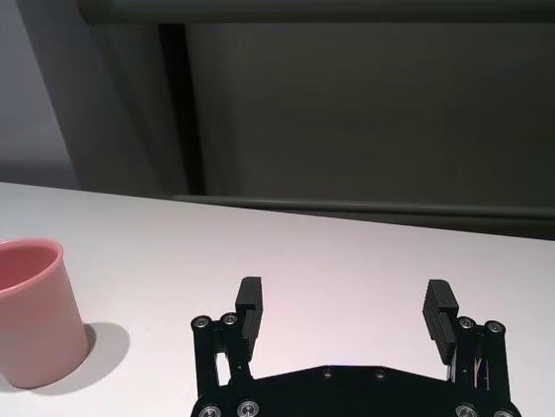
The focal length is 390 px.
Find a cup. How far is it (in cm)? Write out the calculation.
Position in the image: (42, 333)
Edges: (43, 239), (43, 384)
Apparent size = 384 - 239 = 145 px
Actual size ≈ 9.7 cm
Distance from the camera = focal length * actual size / apparent size = 390 * 9.7 / 145 = 26.1 cm
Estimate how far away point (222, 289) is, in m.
0.35
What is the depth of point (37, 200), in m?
0.52
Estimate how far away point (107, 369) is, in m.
0.27
